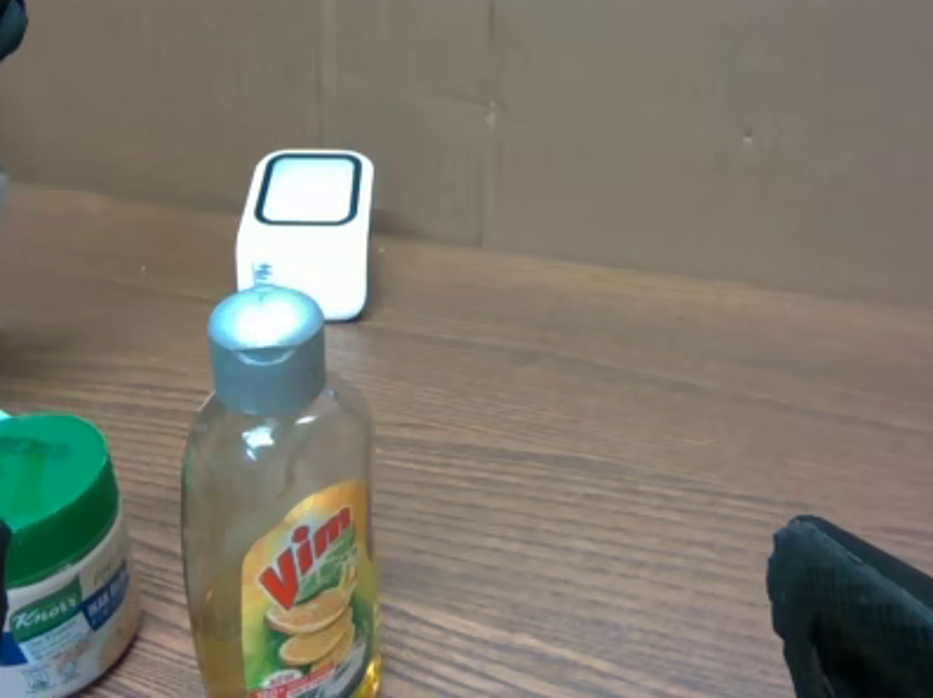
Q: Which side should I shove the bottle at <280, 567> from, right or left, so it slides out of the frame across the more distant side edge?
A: left
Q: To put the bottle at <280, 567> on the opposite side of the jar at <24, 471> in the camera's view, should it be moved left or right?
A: left
